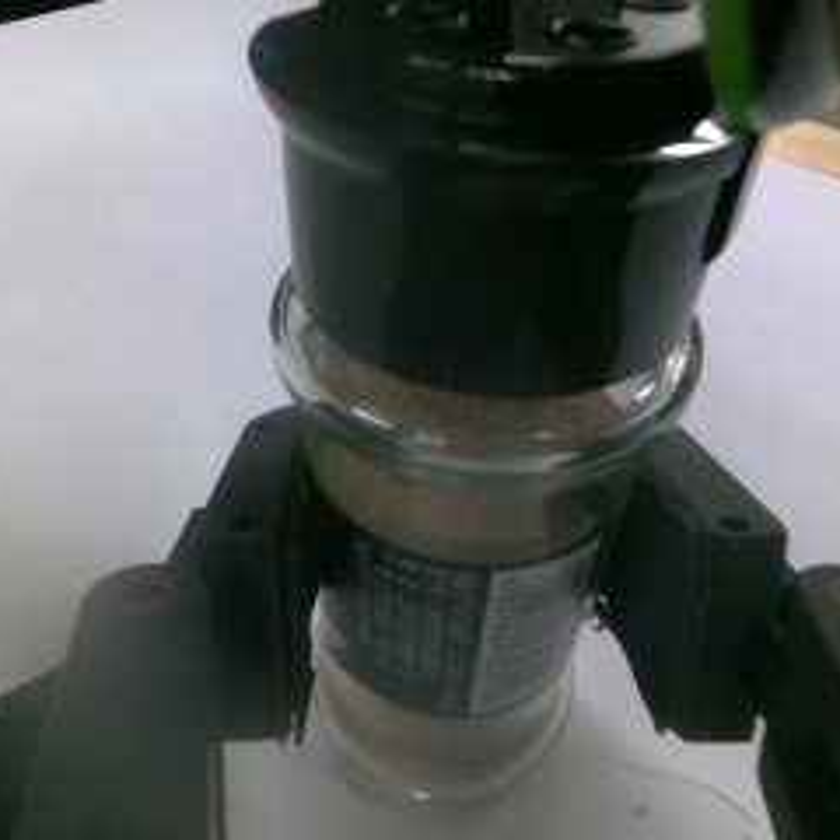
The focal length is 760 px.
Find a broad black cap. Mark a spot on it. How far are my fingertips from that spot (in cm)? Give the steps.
Where the fingertips would meet: at (446, 478), depth ≈ 11.2 cm
Broad black cap: at (516, 166), depth ≈ 4.2 cm
Ahead = object depth - fingertip depth = 4.2 - 11.2 = -7.0 cm
Right of the fingertips ≈ -0.2 cm
Down from the fingertips ≈ -2.2 cm
Total distance = sqrt(ahead^2 + right^2 + down^2) = sqrt((-7.0)^2 + (-0.2)^2 + (-2.2)^2) = 7.3 cm
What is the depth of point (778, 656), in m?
0.07
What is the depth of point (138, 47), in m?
0.36
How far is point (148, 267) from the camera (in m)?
0.22
